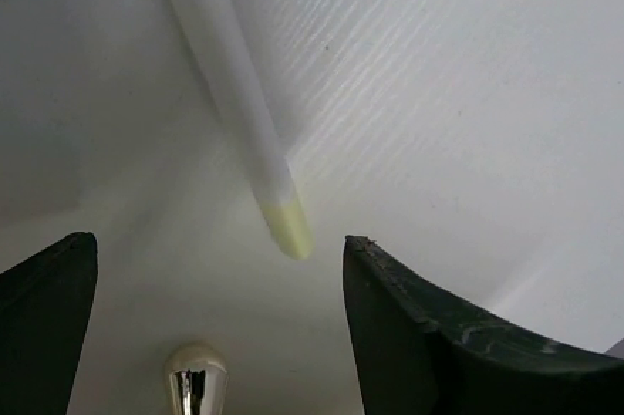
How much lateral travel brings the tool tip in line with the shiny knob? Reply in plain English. Measured left/right from the fingertips, the shiny knob sits 1.0 cm to the left.
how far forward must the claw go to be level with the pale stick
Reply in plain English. Depth-wise, along the approach, the pale stick lies in front of the fingers by 3.4 cm.
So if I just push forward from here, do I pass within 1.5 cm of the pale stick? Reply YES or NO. NO
